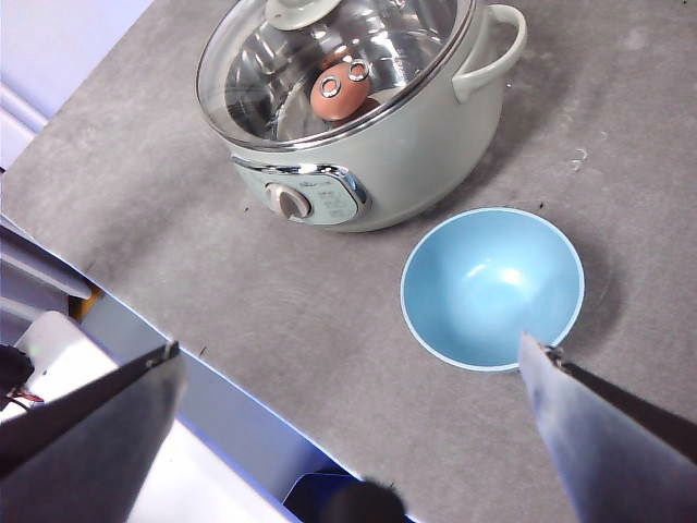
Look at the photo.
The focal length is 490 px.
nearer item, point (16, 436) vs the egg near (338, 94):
Point (16, 436)
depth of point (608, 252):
37 cm
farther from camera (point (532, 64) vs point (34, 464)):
Point (532, 64)
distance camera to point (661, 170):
38 cm
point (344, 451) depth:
37 cm
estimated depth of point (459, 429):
35 cm
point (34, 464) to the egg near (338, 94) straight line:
40 cm
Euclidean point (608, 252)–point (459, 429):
17 cm
